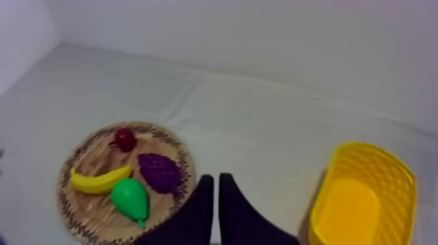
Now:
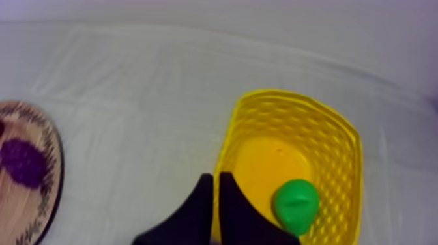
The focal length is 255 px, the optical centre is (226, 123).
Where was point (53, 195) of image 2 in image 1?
[184, 201]
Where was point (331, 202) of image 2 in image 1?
[392, 229]
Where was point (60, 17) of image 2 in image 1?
[183, 60]
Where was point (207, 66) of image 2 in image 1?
[309, 120]
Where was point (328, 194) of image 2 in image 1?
[390, 223]
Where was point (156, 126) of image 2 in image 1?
[271, 161]
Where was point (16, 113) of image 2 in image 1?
[149, 133]
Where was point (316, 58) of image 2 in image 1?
[390, 120]
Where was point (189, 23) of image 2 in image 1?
[295, 83]
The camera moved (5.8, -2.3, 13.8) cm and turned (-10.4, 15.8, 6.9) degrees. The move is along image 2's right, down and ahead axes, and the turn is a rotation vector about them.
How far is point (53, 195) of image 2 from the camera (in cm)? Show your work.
In image 1: (184, 201)
Lens distortion: too large to triangulate
Depth ≈ 27.5 cm
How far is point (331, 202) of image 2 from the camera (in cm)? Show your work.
In image 1: (392, 229)
Lens distortion: too large to triangulate
Depth ≈ 30.4 cm
